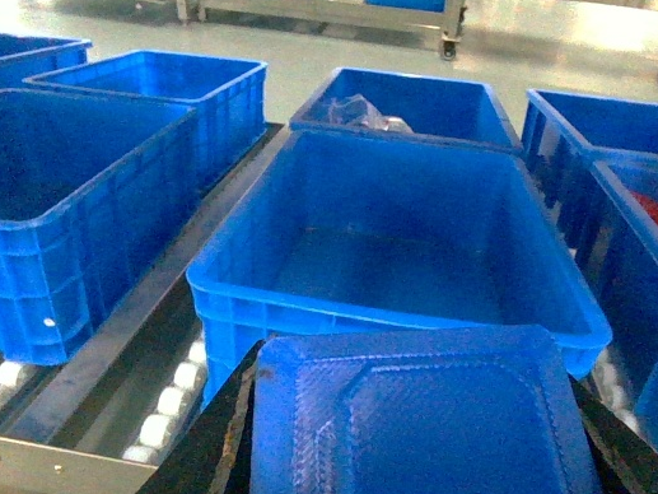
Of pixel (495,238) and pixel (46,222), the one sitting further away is pixel (495,238).
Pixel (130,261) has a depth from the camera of 616 mm.
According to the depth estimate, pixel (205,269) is 402 mm from the camera.
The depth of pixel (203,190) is 897 mm.
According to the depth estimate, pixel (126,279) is 613 mm from the camera.
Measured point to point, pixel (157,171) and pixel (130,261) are 130 mm apart.
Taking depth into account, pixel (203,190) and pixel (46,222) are 447 mm apart.
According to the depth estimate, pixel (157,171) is 674 mm from the camera.
